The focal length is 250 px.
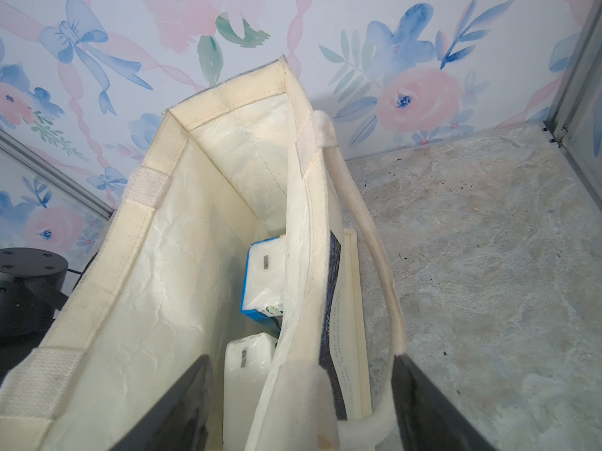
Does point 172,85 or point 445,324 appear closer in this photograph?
point 445,324

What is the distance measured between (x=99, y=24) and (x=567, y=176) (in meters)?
0.803

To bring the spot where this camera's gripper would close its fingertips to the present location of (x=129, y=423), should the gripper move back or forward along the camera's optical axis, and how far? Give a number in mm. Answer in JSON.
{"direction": "forward", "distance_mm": 94}

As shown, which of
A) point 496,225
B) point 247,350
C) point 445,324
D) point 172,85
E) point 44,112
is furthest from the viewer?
point 44,112

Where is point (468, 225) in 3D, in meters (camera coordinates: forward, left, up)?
(0.390, -0.264, 0.000)

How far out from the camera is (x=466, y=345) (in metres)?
0.310

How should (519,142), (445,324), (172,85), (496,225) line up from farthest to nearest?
(172,85)
(519,142)
(496,225)
(445,324)

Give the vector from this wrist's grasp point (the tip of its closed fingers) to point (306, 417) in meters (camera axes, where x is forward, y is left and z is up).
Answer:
(0.001, 0.001, -0.017)

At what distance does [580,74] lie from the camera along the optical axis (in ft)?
1.250

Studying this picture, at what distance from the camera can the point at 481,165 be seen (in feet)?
1.432

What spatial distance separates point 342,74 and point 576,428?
0.527 metres

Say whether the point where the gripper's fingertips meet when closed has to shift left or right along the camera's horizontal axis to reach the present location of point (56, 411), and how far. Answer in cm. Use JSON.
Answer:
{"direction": "left", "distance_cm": 16.1}

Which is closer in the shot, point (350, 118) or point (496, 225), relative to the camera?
point (496, 225)

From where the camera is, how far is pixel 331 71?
450mm

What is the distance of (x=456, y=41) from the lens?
1.287 ft

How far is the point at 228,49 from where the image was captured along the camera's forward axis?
0.448m

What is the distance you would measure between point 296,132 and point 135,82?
480 millimetres

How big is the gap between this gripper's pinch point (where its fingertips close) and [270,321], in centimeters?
23.1

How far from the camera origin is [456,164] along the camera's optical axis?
1.500 ft

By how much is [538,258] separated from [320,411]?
0.391 meters

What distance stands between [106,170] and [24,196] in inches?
8.57

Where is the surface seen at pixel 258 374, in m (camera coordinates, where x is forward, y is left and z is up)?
(0.249, 0.041, -0.137)

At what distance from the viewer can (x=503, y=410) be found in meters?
0.269

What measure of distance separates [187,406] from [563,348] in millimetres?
394

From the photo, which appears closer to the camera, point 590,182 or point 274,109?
point 274,109

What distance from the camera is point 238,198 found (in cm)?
35.8

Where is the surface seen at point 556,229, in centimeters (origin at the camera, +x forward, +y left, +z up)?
(34.1, -35.6, -0.5)
